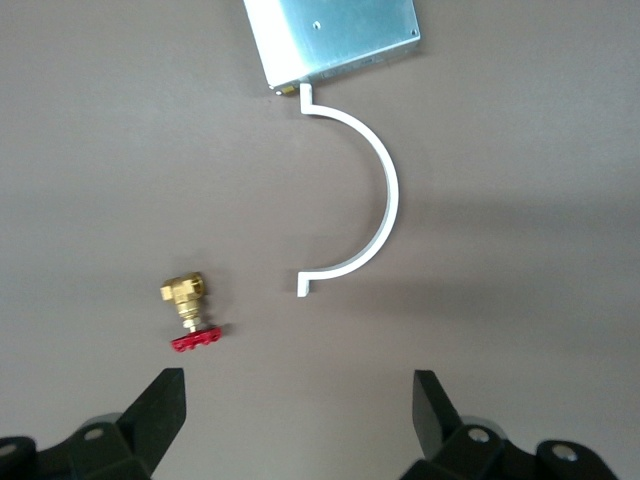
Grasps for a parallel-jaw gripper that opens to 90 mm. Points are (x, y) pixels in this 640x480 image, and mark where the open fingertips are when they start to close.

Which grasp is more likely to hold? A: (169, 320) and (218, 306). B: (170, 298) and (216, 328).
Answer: A

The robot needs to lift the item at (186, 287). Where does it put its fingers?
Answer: [[175, 314], [210, 305]]

